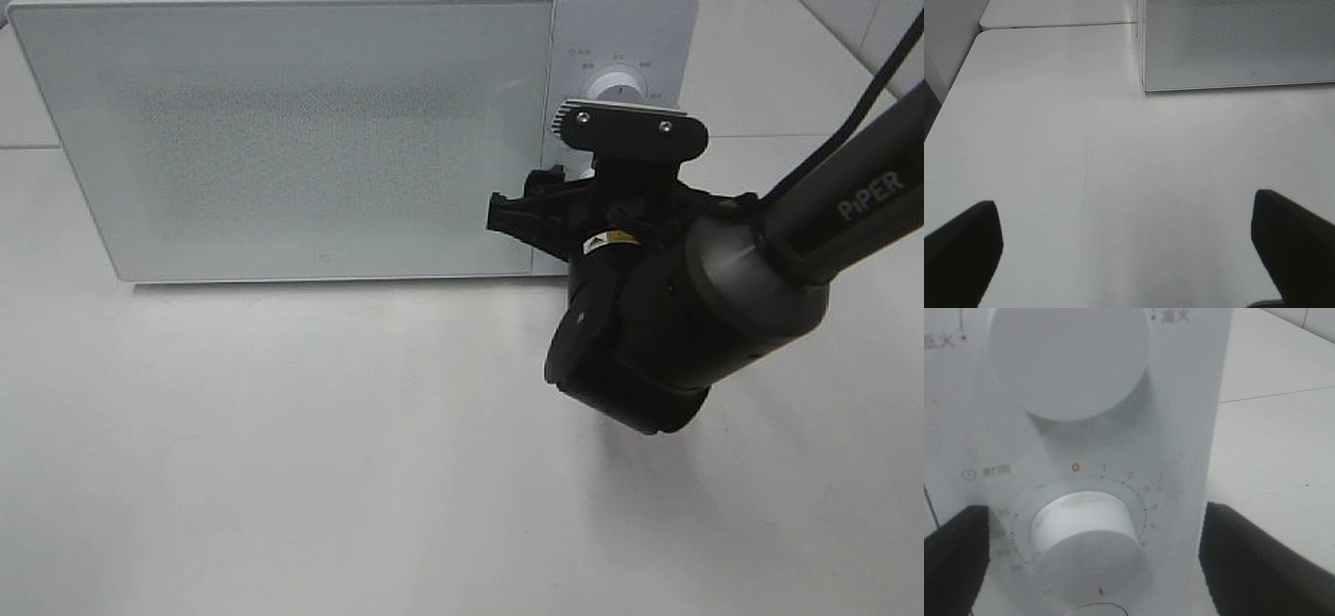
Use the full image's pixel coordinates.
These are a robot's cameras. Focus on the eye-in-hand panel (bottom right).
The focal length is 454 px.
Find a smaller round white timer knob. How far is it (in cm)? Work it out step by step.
Position in the image: (1083, 542)
Edge pixels: (1033, 563), (1134, 529)
Size in the image = sqrt((1134 - 1033)^2 + (563 - 529)^2) = 107 px
Real size ≈ 2.9 cm
Depth = focal length * real size / size in the image = 454 * 2.9 / 107 = 12.3 cm
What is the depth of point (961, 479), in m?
0.121
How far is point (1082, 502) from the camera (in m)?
0.127
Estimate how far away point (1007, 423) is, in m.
0.113
